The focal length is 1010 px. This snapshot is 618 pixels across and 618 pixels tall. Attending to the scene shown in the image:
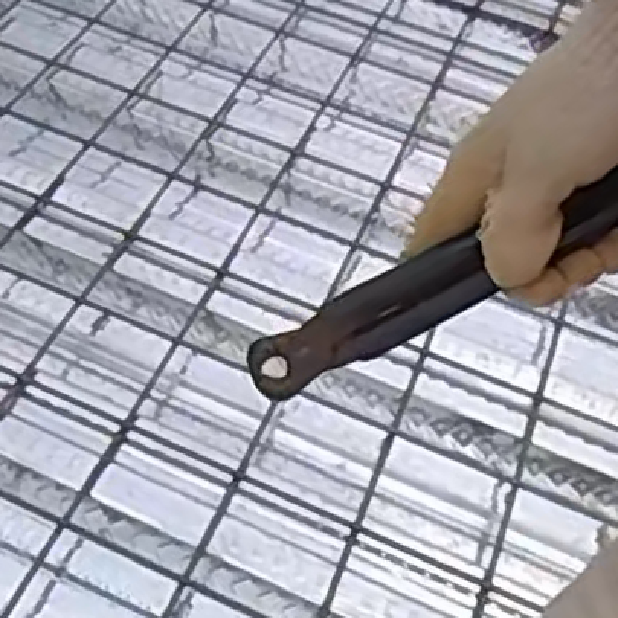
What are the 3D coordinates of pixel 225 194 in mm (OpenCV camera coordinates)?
(-131, -178, 1551)

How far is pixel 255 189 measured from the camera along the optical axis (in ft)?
5.12

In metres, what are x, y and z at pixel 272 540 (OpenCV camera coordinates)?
(-0.043, 0.264, 1.158)

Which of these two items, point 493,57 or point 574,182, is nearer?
point 574,182

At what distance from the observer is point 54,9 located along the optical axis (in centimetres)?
178.8

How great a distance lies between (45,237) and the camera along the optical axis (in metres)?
1.40

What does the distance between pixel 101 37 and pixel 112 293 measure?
60.9 cm

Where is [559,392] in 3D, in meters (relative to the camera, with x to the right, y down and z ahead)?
(0.328, 0.110, 1.372)

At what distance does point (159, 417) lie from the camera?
51.88 inches

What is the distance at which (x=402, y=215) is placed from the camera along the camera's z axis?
1.55 meters

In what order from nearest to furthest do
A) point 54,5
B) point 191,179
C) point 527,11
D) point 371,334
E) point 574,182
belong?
point 574,182 → point 371,334 → point 191,179 → point 54,5 → point 527,11

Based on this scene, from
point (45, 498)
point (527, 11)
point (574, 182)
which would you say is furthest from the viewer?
point (527, 11)

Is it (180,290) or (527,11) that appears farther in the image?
(527,11)

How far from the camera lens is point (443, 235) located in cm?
52.4

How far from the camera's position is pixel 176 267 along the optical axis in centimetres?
139.4

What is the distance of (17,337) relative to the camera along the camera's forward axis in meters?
1.36

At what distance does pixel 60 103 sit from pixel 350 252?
0.55 m

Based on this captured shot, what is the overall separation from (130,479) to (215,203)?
0.51m

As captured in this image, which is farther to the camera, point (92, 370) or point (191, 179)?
point (191, 179)

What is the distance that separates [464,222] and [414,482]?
80.7 cm

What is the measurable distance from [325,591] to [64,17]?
1164mm

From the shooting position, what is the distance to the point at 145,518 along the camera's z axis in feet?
3.81

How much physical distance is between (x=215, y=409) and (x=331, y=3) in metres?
0.94
